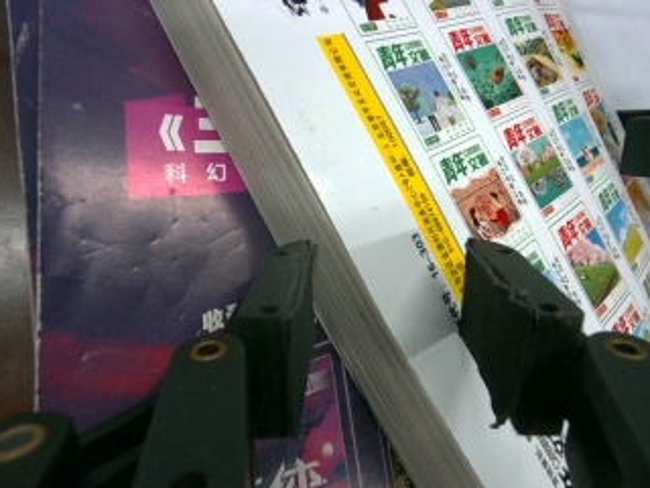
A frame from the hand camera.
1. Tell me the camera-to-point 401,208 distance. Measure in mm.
99 millimeters from the camera.
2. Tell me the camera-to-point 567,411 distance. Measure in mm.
68 millimeters from the camera.
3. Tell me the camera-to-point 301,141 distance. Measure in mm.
90 millimeters from the camera.
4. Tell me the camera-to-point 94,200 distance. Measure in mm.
95 millimeters from the camera.
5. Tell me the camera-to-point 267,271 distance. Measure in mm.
83 millimeters from the camera.
